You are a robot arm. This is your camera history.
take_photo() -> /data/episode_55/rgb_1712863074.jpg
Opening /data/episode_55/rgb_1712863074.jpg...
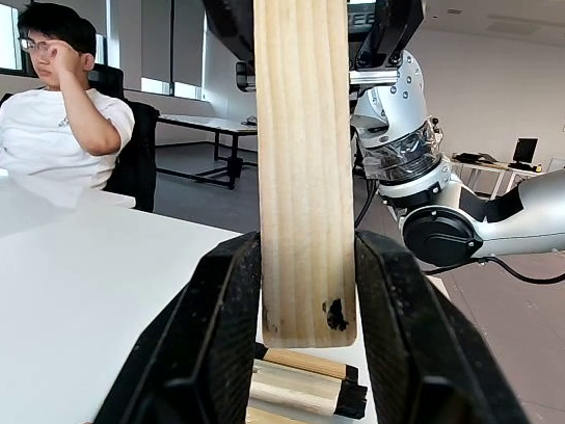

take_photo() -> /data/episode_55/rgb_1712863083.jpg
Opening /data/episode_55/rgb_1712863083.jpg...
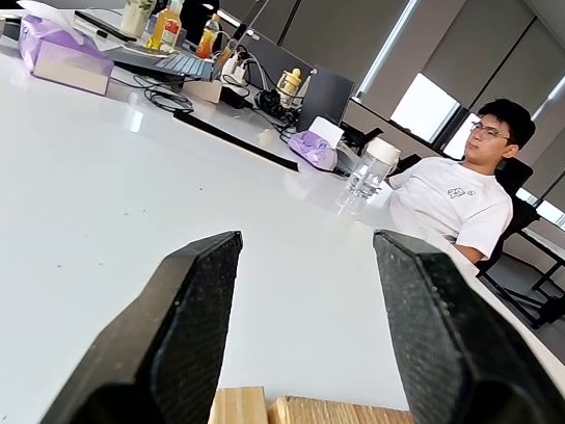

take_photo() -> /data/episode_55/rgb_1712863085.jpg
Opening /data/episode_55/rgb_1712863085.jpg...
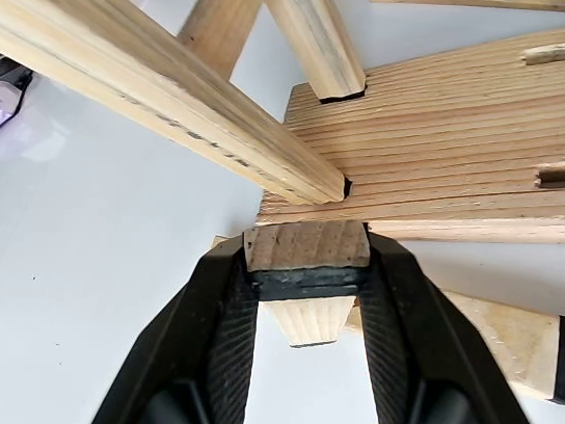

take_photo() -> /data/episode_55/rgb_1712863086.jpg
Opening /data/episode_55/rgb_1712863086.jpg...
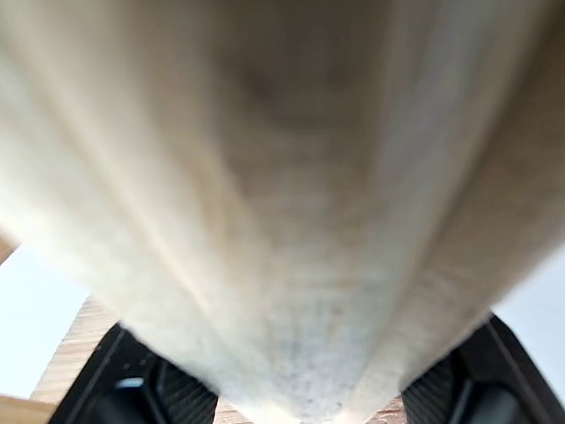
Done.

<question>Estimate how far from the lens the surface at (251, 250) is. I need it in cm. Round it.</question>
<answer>5 cm</answer>
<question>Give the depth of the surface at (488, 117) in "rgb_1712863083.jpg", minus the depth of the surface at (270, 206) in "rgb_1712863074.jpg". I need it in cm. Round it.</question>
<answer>94 cm</answer>
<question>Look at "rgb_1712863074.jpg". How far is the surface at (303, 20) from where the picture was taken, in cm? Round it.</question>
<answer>10 cm</answer>
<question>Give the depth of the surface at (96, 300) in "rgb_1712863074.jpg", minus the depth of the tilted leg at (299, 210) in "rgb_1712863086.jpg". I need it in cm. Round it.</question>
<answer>39 cm</answer>
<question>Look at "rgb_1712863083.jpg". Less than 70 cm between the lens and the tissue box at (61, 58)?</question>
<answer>yes</answer>
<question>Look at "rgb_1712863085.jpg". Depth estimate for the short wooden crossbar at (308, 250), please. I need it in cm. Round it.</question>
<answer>8 cm</answer>
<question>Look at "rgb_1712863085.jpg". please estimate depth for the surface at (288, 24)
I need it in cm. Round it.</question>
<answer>20 cm</answer>
